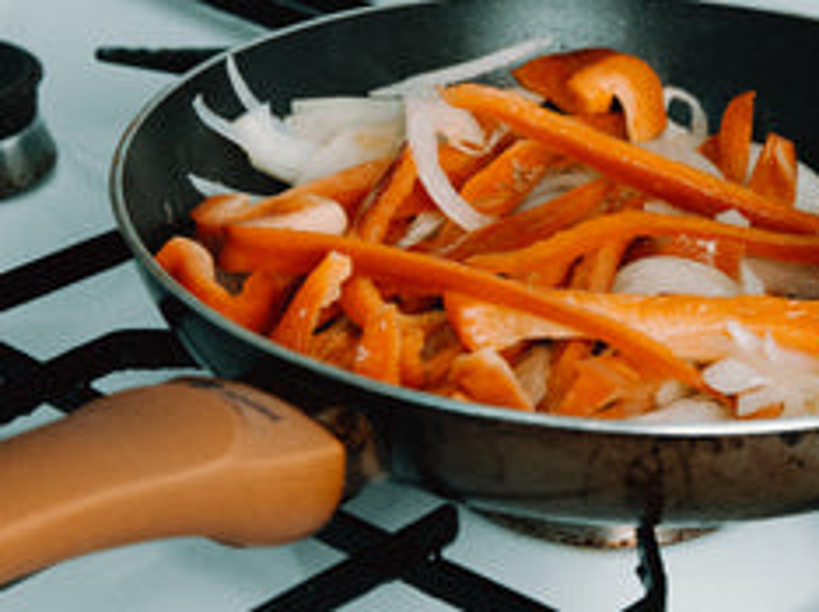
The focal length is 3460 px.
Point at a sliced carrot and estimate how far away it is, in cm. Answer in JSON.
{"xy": [446, 285], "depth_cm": 88.7}
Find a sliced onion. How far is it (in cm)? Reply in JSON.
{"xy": [428, 159], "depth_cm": 95.0}
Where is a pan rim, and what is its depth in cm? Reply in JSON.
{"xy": [572, 421], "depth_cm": 81.3}
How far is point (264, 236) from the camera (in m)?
0.908
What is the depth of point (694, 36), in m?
1.049
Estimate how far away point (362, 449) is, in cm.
83.5
